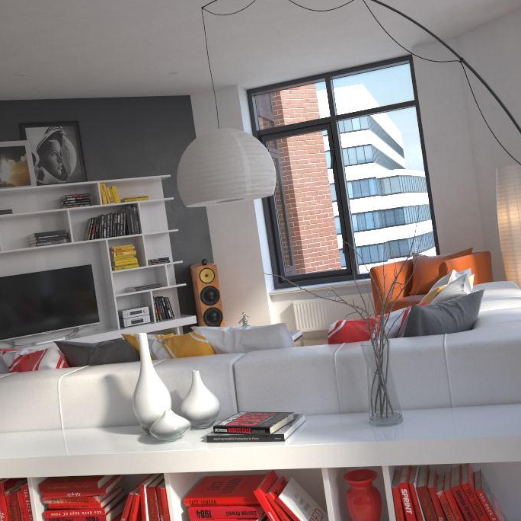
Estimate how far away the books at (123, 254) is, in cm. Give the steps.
Endpoints: (111, 256), (136, 253)
True size ≈ 26.8 cm
Size in the image = sqrt((136 - 111)^2 + (256 - 253)^2) = 25 px
Focal length ≈ 680 px
Distance from the camera = focal length * true size / size in the image = 680 * 26.8 / 25 = 729.0 cm
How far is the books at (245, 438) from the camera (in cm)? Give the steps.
Endpoints: (206, 441), (306, 419)
True size ≈ 37.5 cm
Size in the image = sqrt((306 - 206)^2 + (441 - 419)^2) = 102 px
Distance from the camera = focal length * true size / size in the image = 680 * 37.5 / 102 = 250.0 cm
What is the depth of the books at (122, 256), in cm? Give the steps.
Endpoints: (112, 256), (135, 255)
True size ≈ 25.3 cm
Size in the image = sqrt((135 - 112)^2 + (256 - 255)^2) = 23 px
Distance from the camera = focal length * true size / size in the image = 680 * 25.3 / 23 = 748.0 cm
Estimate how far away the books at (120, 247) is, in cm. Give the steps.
Endpoints: (109, 249), (134, 246)
True size ≈ 26.9 cm
Size in the image = sqrt((134 - 109)^2 + (249 - 246)^2) = 25 px
Distance from the camera = focal length * true size / size in the image = 680 * 26.9 / 25 = 731.7 cm
